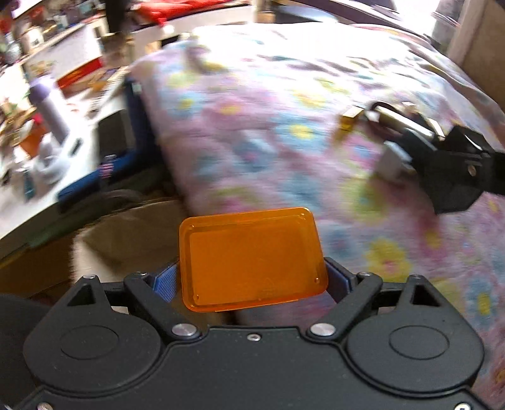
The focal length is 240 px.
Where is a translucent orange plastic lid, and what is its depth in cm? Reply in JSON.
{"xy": [251, 257], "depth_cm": 12.4}
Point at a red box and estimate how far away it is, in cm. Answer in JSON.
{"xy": [80, 74], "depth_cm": 51.2}
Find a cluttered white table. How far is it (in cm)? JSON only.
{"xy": [79, 164], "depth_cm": 37.3}
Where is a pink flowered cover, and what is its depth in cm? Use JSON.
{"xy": [252, 126], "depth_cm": 27.6}
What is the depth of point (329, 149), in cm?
25.7
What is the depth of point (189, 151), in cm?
29.0
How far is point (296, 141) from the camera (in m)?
0.26
